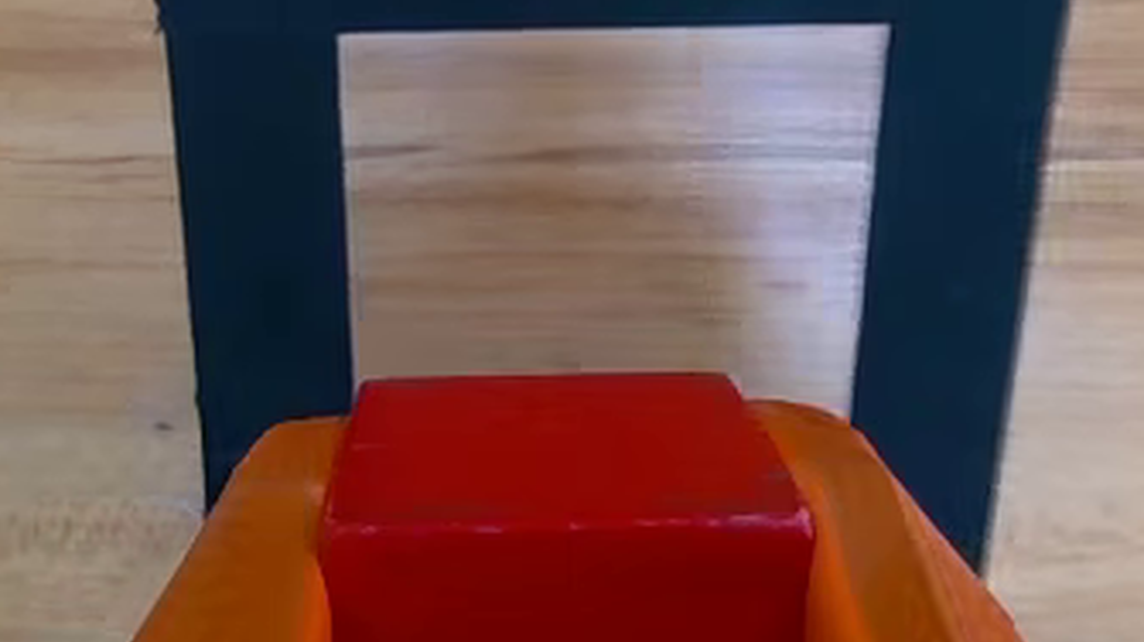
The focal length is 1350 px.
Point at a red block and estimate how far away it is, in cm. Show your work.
Position in the image: (561, 554)
Endpoints: (329, 594), (804, 594)
Span in the image = 804 - 329 = 475 px
Actual span ≈ 3.9 cm
Depth = focal length * actual span / span in the image = 1350 * 3.9 / 475 = 11.1 cm
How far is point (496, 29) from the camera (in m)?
0.153
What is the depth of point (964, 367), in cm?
16.5
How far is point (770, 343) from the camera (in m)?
0.165
